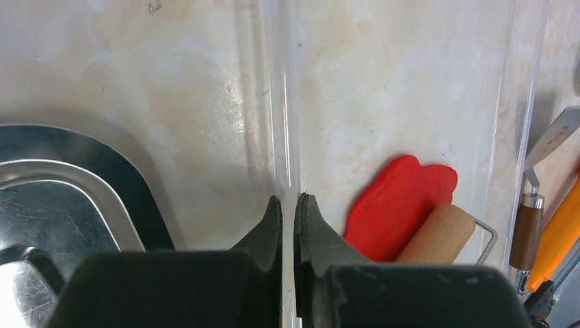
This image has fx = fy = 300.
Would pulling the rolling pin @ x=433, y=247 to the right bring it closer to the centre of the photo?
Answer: no
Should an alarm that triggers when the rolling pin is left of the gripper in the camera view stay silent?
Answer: yes
